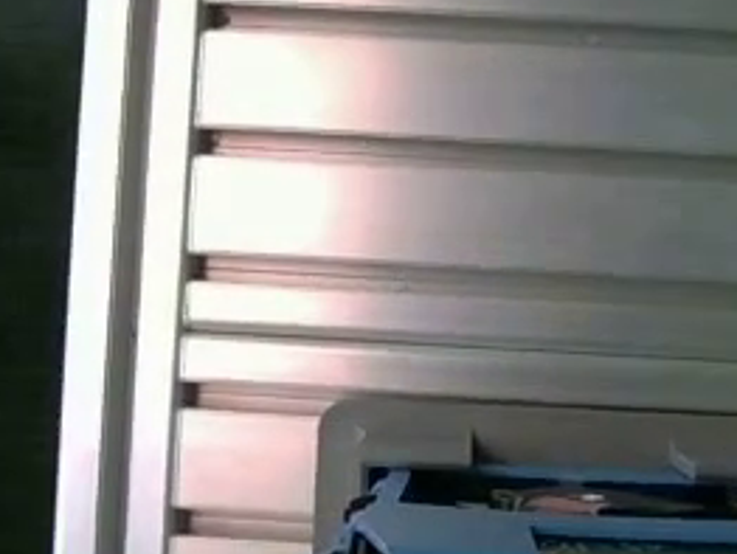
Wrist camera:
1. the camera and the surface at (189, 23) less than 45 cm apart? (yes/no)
Yes
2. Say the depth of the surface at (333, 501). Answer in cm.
34.1
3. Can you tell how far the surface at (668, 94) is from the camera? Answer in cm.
34.1
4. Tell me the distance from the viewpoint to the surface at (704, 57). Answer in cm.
34.1
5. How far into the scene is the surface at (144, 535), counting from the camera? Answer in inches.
13.9
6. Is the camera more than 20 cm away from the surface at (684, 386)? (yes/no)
Yes
